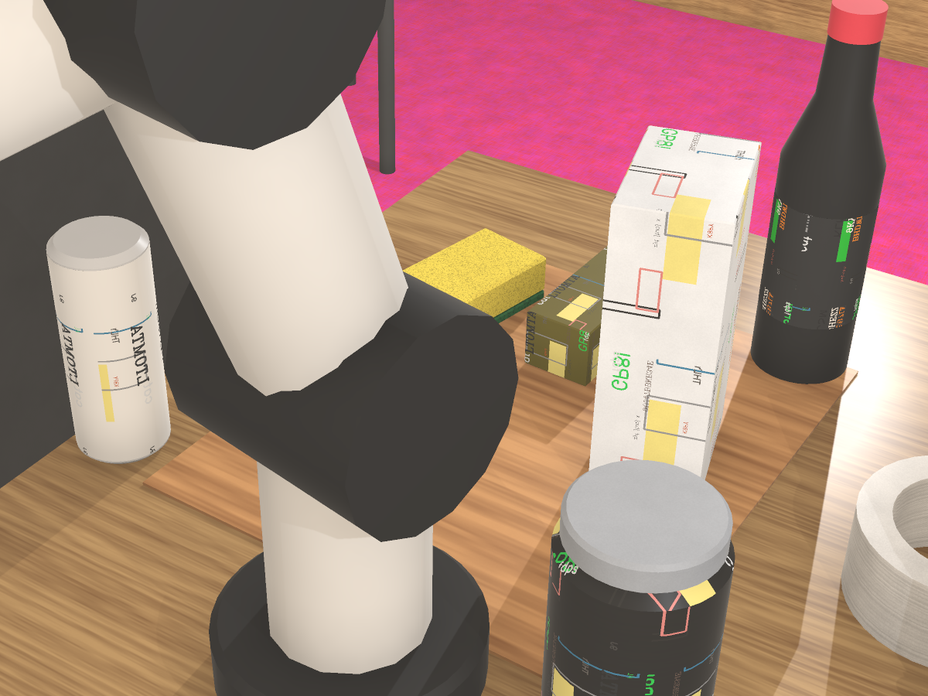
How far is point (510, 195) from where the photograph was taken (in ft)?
3.660

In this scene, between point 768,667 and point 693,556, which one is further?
point 768,667

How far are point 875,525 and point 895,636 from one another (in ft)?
0.177

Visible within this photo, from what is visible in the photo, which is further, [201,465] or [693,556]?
[201,465]

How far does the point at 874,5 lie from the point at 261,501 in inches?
17.03

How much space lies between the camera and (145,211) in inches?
47.42

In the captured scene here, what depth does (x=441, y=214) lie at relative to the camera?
1.089 m

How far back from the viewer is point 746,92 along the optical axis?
116.33 inches

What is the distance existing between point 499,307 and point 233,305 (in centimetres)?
43.4

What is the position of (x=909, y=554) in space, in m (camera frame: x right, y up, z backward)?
(0.214, -0.099, -0.722)

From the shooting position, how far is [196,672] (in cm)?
71.5

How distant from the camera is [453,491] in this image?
2.034 feet

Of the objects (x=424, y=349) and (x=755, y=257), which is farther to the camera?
(x=755, y=257)

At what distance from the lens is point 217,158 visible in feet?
1.584

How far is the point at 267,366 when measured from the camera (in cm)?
56.4

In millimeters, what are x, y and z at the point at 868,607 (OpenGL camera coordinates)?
(199, -128, -741)

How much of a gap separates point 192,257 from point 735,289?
35.7 cm

